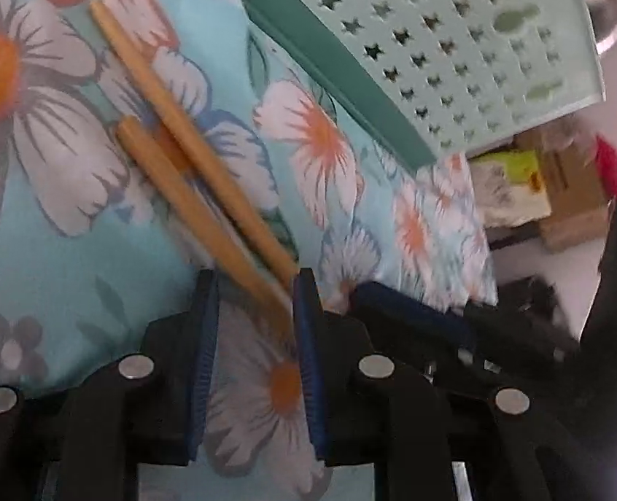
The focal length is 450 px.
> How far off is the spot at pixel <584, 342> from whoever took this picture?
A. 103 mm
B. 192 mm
B
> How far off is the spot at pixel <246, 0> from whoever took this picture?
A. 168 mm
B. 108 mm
A
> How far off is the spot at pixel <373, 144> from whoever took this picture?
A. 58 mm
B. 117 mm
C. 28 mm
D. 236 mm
D
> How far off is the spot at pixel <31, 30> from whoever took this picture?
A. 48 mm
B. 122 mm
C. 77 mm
C
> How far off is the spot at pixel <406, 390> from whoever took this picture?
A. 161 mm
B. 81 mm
B
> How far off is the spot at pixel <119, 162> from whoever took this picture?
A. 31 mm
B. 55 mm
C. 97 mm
C
